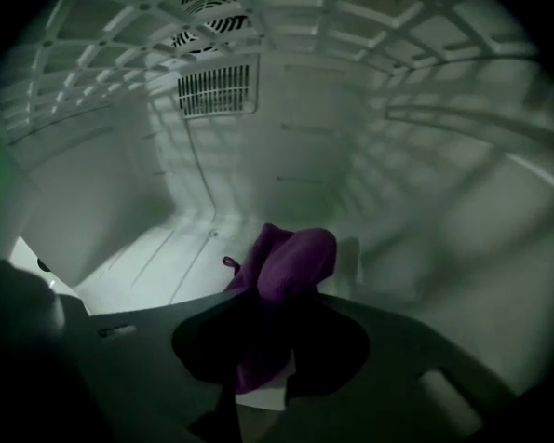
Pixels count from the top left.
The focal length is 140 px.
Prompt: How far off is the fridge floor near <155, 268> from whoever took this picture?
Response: 14.9 cm

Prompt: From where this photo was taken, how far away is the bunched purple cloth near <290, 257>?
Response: 9.4 cm

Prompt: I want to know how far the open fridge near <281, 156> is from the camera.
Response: 14.9 cm

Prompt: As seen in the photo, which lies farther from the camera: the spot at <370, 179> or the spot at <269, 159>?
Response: the spot at <269, 159>

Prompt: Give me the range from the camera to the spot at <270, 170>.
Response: 16.2 cm

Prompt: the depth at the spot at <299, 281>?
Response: 8.9 cm

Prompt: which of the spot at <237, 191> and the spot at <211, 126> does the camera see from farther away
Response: the spot at <237, 191>

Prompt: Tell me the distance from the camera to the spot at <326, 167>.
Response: 14.9 cm

